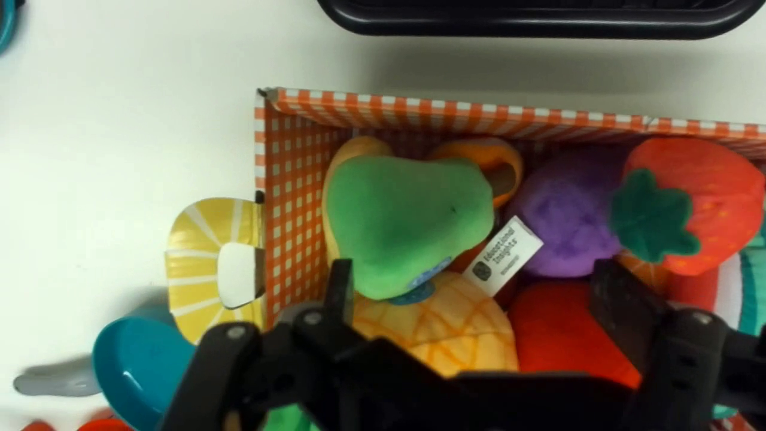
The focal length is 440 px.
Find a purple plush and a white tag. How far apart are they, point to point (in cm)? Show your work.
Purple plush: pixel (565, 209), depth: about 22.0 cm
White tag: pixel (502, 258), depth: about 23.7 cm
Gap across the image: about 3.8 cm
Depth gap = 23.7 - 22.0 = 1.7 cm
Total distance = sqrt(gap across the image^2 + depth gap^2) = sqrt(3.8^2 + 1.7^2) = 4.2 cm
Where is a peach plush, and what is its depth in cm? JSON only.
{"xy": [712, 203], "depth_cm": 16.5}
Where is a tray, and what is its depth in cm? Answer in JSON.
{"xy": [539, 27], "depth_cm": 23.5}
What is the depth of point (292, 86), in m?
0.29
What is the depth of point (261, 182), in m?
0.21
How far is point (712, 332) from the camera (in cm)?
10.9
